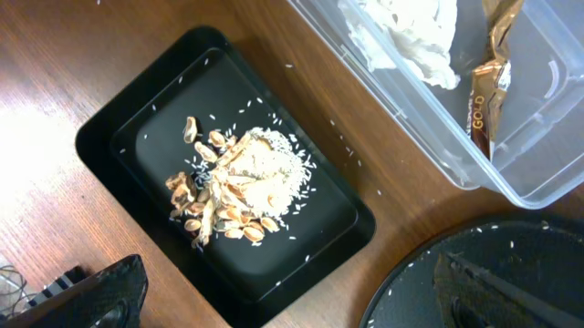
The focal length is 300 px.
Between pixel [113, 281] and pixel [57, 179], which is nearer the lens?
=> Looks like pixel [113, 281].
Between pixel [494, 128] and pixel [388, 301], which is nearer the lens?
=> Looks like pixel [494, 128].
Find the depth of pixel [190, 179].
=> It's about 33.3 centimetres away.
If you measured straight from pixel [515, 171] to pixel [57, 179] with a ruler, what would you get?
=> Somewhere around 51.0 centimetres.
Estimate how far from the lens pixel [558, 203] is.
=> Roughly 33.4 centimetres.
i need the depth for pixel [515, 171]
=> About 32.0 centimetres from the camera.
